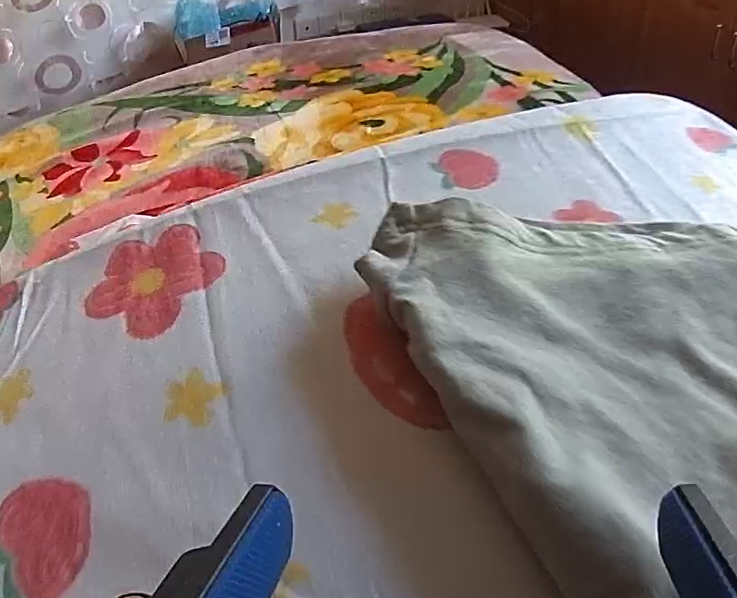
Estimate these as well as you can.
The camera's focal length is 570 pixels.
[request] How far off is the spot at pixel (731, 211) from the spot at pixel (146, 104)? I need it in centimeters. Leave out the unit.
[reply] 105.4
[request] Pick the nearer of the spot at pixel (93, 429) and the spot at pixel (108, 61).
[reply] spot at pixel (93, 429)
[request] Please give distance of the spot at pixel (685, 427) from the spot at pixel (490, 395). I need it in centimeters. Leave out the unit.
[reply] 6.3
